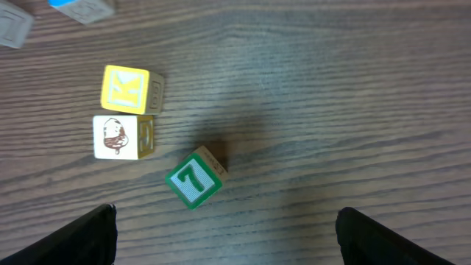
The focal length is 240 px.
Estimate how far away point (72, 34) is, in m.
0.187
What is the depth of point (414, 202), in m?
0.178
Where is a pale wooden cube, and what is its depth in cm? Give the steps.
Position in the image: (123, 132)
Opposite edges: (123, 115), (123, 159)
Apparent span = 159 - 115 = 44 px
True span: about 2.9 cm
Depth = focal length * true span / apparent span = 240 * 2.9 / 44 = 15.8 cm
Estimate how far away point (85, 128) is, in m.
0.191
